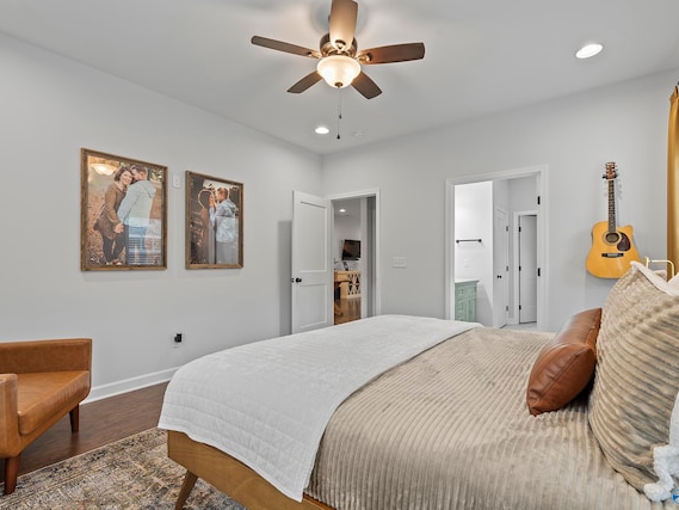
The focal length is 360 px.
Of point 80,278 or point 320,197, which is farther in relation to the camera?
point 320,197

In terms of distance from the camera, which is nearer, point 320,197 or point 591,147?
point 591,147

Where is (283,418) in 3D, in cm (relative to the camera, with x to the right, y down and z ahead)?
(-18, 53, 118)

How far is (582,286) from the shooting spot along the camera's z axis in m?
3.28

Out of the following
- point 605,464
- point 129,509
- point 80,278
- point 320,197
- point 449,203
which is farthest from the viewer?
point 320,197

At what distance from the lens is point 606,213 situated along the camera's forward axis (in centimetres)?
316

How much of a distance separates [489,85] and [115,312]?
380 centimetres

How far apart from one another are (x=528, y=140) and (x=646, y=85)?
37.8 inches

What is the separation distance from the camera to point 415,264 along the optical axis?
4.30m

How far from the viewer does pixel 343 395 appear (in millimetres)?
1179

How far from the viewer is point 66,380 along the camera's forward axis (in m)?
2.20

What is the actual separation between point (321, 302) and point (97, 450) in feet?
10.0

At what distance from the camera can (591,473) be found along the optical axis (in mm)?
761

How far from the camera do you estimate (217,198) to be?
390 centimetres

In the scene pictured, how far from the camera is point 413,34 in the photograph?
2.46m

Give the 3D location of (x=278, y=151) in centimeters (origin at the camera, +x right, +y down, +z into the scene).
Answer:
(-76, -131, 460)

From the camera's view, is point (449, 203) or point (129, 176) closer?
point (129, 176)

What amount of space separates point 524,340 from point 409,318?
0.83m

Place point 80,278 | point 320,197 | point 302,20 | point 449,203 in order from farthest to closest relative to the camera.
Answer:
point 320,197, point 449,203, point 80,278, point 302,20

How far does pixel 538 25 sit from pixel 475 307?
164 inches

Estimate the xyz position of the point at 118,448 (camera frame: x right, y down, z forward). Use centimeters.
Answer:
(-130, 114, 218)

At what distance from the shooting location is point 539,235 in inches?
138

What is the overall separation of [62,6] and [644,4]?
358 cm
